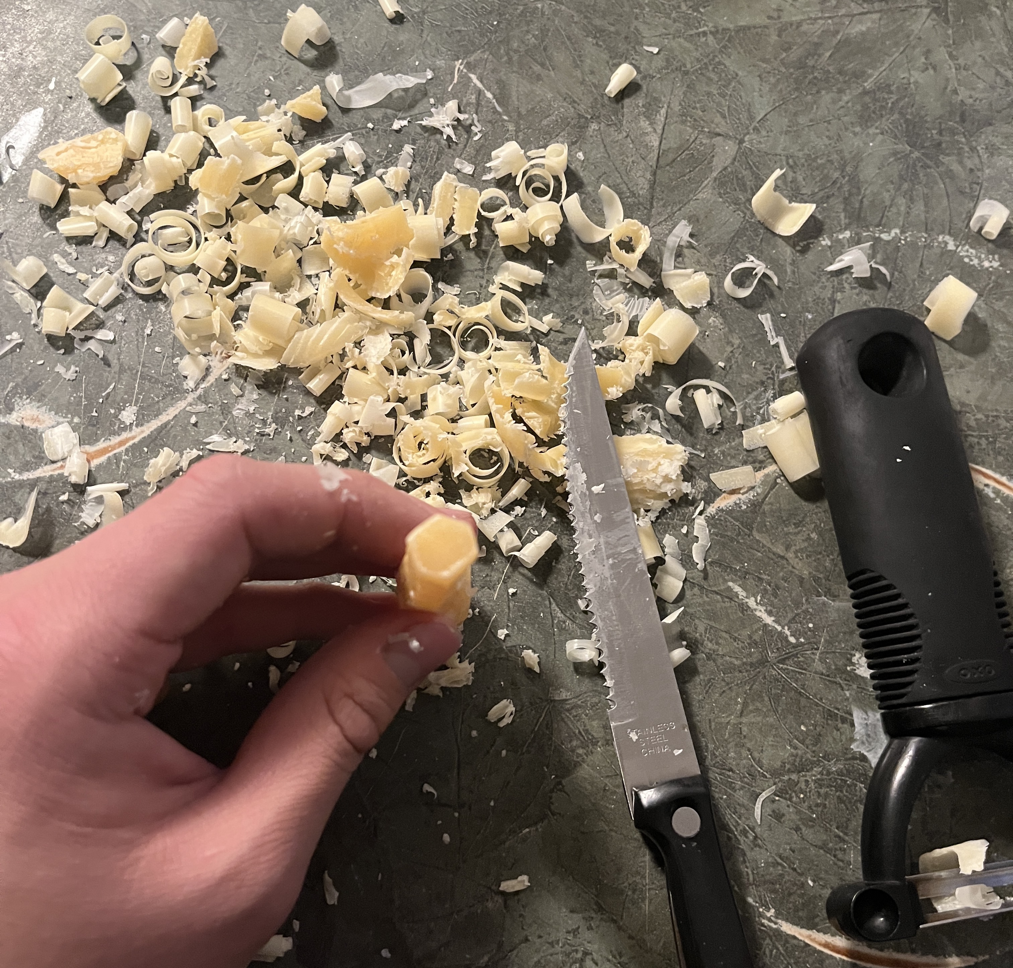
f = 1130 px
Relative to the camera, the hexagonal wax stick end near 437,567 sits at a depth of 22.3 cm.
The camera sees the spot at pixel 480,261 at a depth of 30.4 cm.
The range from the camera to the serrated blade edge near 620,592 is 27.2 cm.
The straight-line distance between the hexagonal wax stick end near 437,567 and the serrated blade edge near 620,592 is 6.5 cm.
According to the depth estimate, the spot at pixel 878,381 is 28.6 cm from the camera.
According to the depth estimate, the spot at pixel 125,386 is 29.7 cm from the camera.
